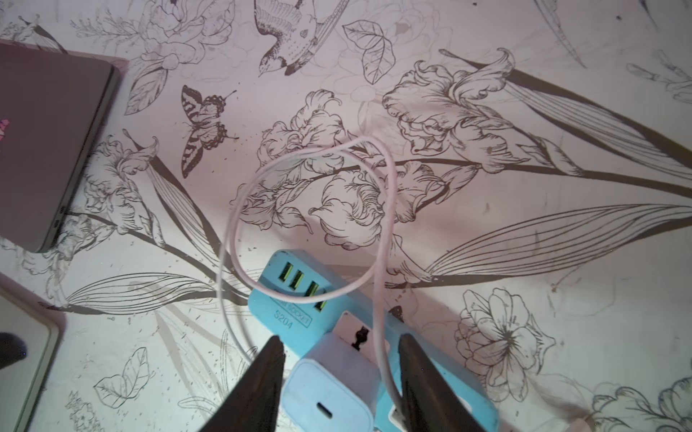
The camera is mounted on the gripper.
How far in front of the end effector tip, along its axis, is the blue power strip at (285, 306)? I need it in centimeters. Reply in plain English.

Approximately 5.7 cm.

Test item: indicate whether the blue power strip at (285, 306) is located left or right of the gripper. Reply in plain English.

Should be left.

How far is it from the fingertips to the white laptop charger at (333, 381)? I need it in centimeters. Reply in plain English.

The fingertips are 2.6 cm from the white laptop charger at (333, 381).

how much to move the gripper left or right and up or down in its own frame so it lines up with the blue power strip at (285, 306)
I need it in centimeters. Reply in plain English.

In the end effector's frame, pointing the fingers straight at the blue power strip at (285, 306) calls for a shift of 3.8 cm left and 3.8 cm down.

